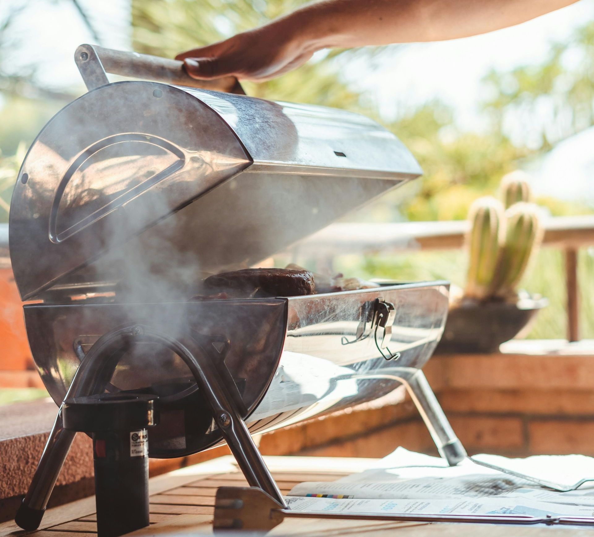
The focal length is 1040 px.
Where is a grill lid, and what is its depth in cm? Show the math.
Pixel: (185, 185)
Endpoints: (12, 215), (404, 149)
Span in pixels = √((404 − 12)² + (215 − 149)²) = 398 px
Real span ≈ 37.9 cm
Distance from the camera = focal length × real span / span in pixels = 1040 × 37.9 / 398 = 99.0 cm
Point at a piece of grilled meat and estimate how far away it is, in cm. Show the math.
Pixel: (262, 283)
Endpoints: (204, 284), (313, 283)
Span in pixels = √((313 − 204)² + (284 − 283)²) = 109 px
Real span ≈ 10.5 cm
Distance from the camera = focal length × real span / span in pixels = 1040 × 10.5 / 109 = 100.2 cm
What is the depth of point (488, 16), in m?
1.16
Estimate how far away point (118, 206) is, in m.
0.96
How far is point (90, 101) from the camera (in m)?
0.98
